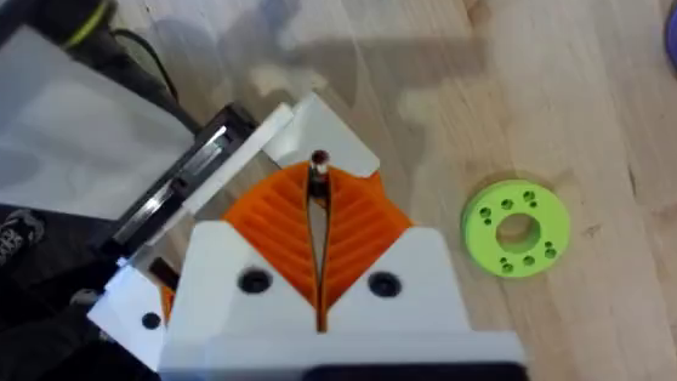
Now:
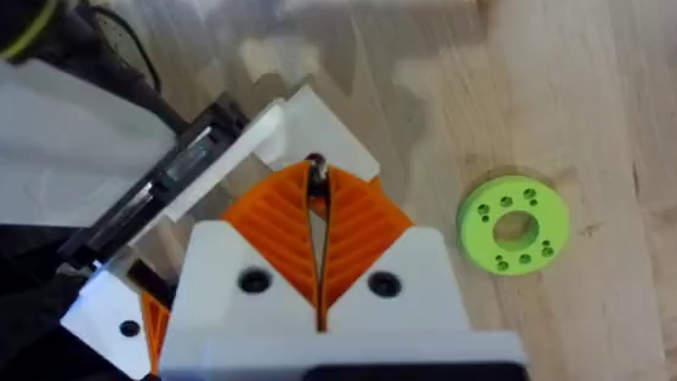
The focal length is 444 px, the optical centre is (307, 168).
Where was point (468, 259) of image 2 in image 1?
[473, 261]
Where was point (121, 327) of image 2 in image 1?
[143, 318]
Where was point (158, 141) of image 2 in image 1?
[177, 141]
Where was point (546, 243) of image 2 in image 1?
[548, 244]
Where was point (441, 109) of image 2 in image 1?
[440, 118]
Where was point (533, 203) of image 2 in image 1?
[533, 205]
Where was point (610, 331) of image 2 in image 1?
[620, 333]
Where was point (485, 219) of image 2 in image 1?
[488, 221]
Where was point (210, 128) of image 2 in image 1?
[225, 127]
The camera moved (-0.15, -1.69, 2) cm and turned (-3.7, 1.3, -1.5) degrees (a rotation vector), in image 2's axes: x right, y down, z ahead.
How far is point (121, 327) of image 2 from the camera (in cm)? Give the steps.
Same point in image 1: (143, 318)
Lens distortion: small
Corrected for the turn = (143, 318) rotated by (3.7, -1.3, 1.5) degrees = (131, 283)
Parallax in y = 283 − 327 = -44 px
Pixels from centre = 283 − 168 = 115 px
Depth = (focal length × move down − pixels from centre × move ahead) ÷ parallax = (444 × (-1.69) − 115 × 2) ÷ (-44) = (-750.36 − 230) ÷ (-44) = -980.36 ÷ (-44) = 22.3 cm
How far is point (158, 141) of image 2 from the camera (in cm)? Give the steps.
Same point in image 1: (177, 141)
Lens distortion: small
Corrected for the turn = (177, 141) rotated by (3.7, -1.3, 1.5) degrees = (166, 108)
Parallax in y = 108 − 141 = -33 px
Pixels from centre = 108 − 168 = -60 px
Depth = (focal length × move down − pixels from centre × move ahead) ÷ parallax = (444 × (-1.69) − (-60) × 2) ÷ (-33) = (-750.36 − (-120)) ÷ (-33) = -630.36 ÷ (-33) = 19.1 cm
